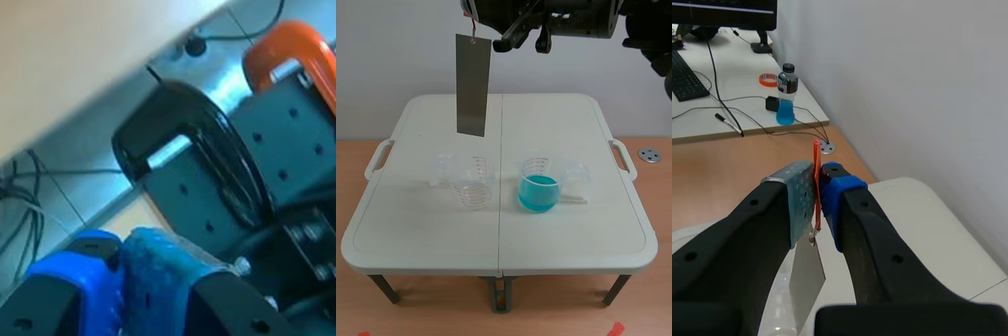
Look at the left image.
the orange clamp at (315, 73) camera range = 44.1 centimetres
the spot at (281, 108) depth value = 44.6 centimetres
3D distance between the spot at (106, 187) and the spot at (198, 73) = 28.2 centimetres
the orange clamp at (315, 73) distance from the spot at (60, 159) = 76.8 centimetres
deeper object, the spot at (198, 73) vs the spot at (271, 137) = the spot at (198, 73)
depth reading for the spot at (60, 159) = 115.0 centimetres
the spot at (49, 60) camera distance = 43.7 centimetres
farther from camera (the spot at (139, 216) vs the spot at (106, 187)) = the spot at (106, 187)
